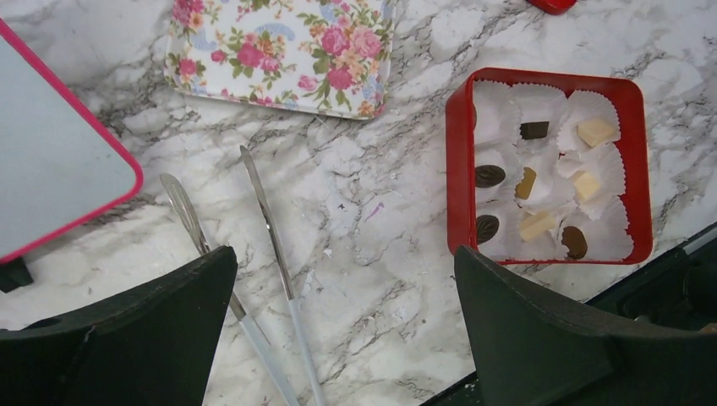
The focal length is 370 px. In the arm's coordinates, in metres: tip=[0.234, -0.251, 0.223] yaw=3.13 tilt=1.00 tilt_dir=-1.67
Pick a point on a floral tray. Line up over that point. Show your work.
Floral tray: at (282, 54)
Going straight down, the gripper lands at: (321, 253)
Gap right in the picture ≈ -0.042 m
Gap up in the picture ≈ 0.199 m
Picture right, in the arm's axes = (cos(yaw), sin(yaw)) = (cos(3.13), sin(3.13)) = (-1.000, 0.012)
Picture up, in the arm's axes = (-sin(yaw), cos(yaw)) = (-0.012, -1.000)
Move = gap right × picture right + gap up × picture up = -0.042 × (-1.000, 0.012) + 0.199 × (-0.012, -1.000) = (0.040, -0.200) m
Goal = tip + move = (0.234, -0.251) + (0.040, -0.200) = (0.274, -0.451) m
Length of the move = √(0.040² + (-0.200)²) = 0.204 m
Lined up before the move (within 0.02 m)? 0.204 ≥ 0.02, so no
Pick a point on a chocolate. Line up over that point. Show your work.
Chocolate: at (489, 172)
Going straight down, the gripper lands at: (321, 253)
Gap right in the picture ≈ 0.169 m
Gap up in the picture ≈ 0.081 m
Picture right, in the arm's axes = (cos(yaw), sin(yaw)) = (cos(3.13), sin(3.13)) = (-1.000, 0.012)
Picture up, in the arm's axes = (-sin(yaw), cos(yaw)) = (-0.012, -1.000)
Move = gap right × picture right + gap up × picture up = 0.169 × (-1.000, 0.012) + 0.081 × (-0.012, -1.000) = (-0.170, -0.079) m
Goal = tip + move = (0.234, -0.251) + (-0.170, -0.079) = (0.064, -0.330) m
Length of the move = √((-0.170)² + (-0.079)²) = 0.187 m
Lined up before the move (within 0.02 m)? 0.187 ≥ 0.02, so no
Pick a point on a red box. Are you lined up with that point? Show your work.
Red box: at (618, 89)
Going straight down, the gripper lands at: (321, 253)
Gap right in the picture ≈ 0.301 m
Gap up in the picture ≈ 0.167 m
Picture right, in the arm's axes = (cos(yaw), sin(yaw)) = (cos(3.13), sin(3.13)) = (-1.000, 0.012)
Picture up, in the arm's axes = (-sin(yaw), cos(yaw)) = (-0.012, -1.000)
Move = gap right × picture right + gap up × picture up = 0.301 × (-1.000, 0.012) + 0.167 × (-0.012, -1.000) = (-0.303, -0.163) m
Goal = tip + move = (0.234, -0.251) + (-0.303, -0.163) = (-0.069, -0.414) m
Length of the move = √((-0.303)² + (-0.163)²) = 0.344 m
Lined up (within 0.02 m)? 0.344 ≥ 0.02, so no
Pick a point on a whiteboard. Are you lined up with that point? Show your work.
Whiteboard: at (70, 173)
Going straight down, the gripper lands at: (321, 253)
Gap right in the picture ≈ -0.197 m
Gap up in the picture ≈ 0.061 m
Picture right, in the arm's axes = (cos(yaw), sin(yaw)) = (cos(3.13), sin(3.13)) = (-1.000, 0.012)
Picture up, in the arm's axes = (-sin(yaw), cos(yaw)) = (-0.012, -1.000)
Move = gap right × picture right + gap up × picture up = -0.197 × (-1.000, 0.012) + 0.061 × (-0.012, -1.000) = (0.196, -0.063) m
Goal = tip + move = (0.234, -0.251) + (0.196, -0.063) = (0.430, -0.314) m
Length of the move = √(0.196² + (-0.063)²) = 0.206 m
Lined up (within 0.02 m)? 0.206 ≥ 0.02, so no
